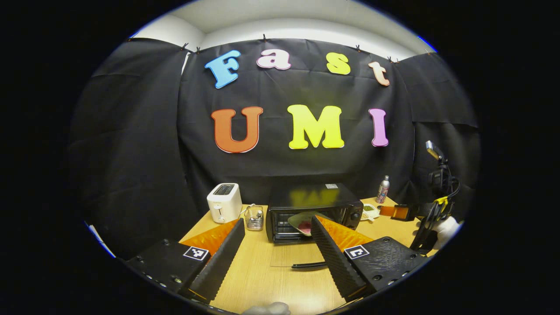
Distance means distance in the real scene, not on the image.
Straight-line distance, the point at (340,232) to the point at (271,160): 67.8 cm.
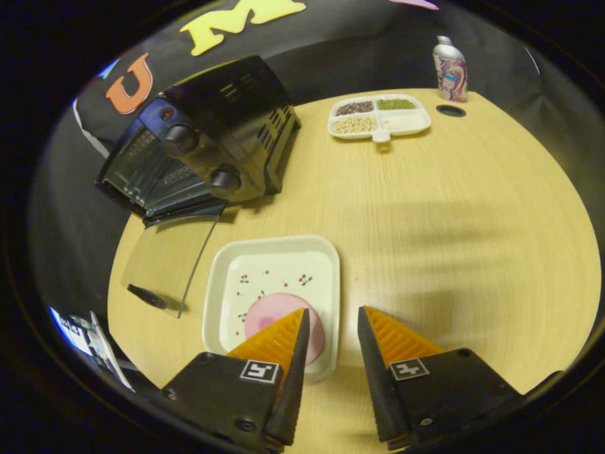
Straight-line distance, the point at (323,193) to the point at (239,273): 14.1 cm.
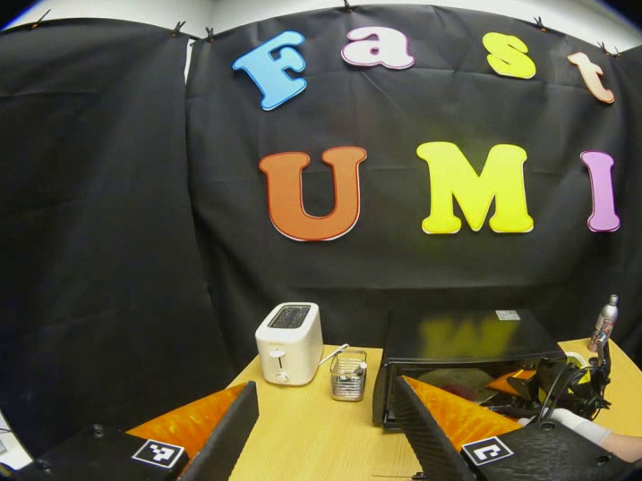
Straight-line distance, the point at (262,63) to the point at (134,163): 55.6 cm.
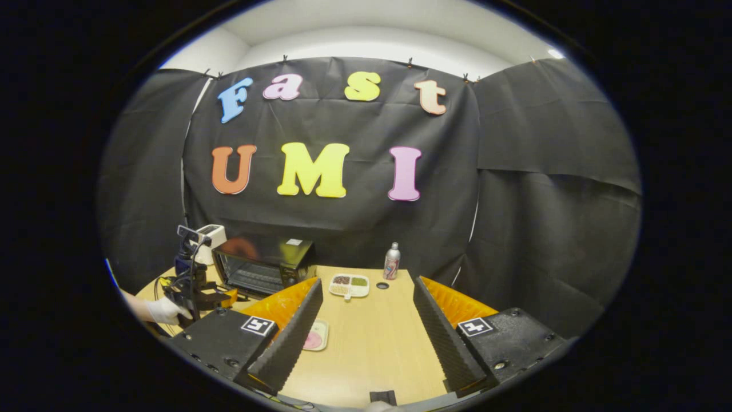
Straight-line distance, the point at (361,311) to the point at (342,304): 7.5 cm.
